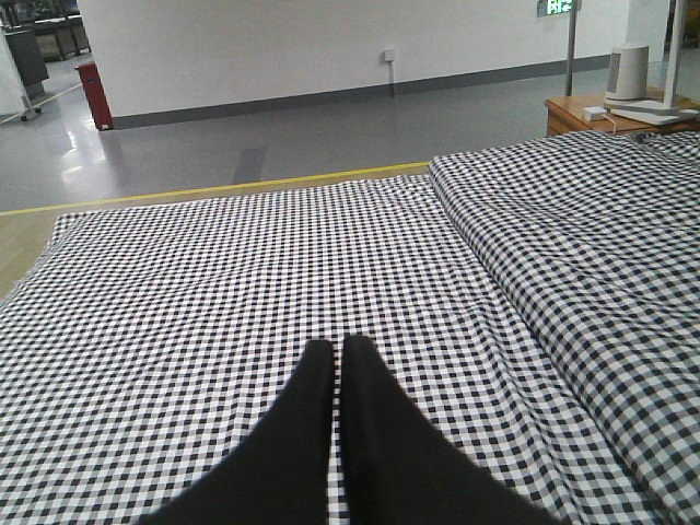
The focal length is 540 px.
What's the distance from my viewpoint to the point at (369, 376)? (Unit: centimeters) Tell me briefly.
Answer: 9.6 cm, roughly.
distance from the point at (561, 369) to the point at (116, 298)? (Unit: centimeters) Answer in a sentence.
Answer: They're about 83.4 cm apart.
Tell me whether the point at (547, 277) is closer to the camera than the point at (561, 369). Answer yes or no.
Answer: No.
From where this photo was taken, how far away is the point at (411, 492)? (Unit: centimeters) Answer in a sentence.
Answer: Its depth is about 6.4 cm.
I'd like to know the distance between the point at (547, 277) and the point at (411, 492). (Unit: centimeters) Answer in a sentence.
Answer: The distance is about 83.6 cm.
